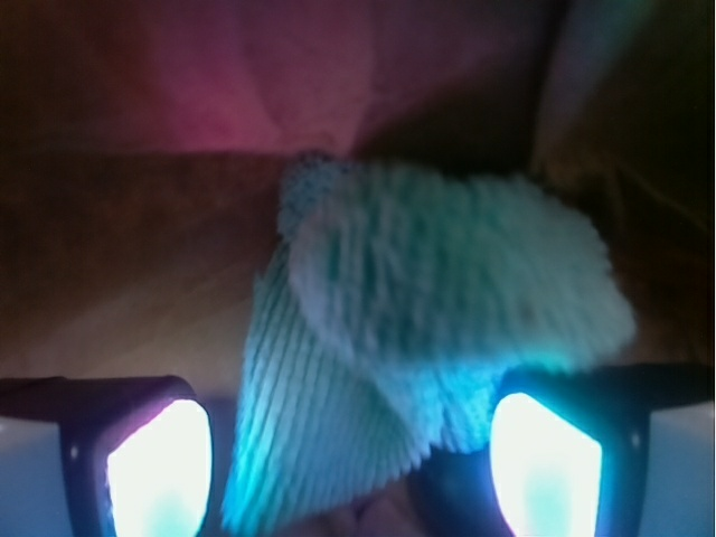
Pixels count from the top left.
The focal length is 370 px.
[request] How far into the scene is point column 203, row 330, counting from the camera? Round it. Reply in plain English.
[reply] The depth of point column 203, row 330 is 0.09 m.
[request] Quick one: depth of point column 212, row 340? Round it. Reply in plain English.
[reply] Measured from the camera, point column 212, row 340 is 0.09 m away.
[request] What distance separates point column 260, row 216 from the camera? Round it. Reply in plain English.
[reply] Point column 260, row 216 lies at roughly 0.09 m from the camera.
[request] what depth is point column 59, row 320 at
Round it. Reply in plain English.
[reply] From the lens, point column 59, row 320 is about 0.08 m away.
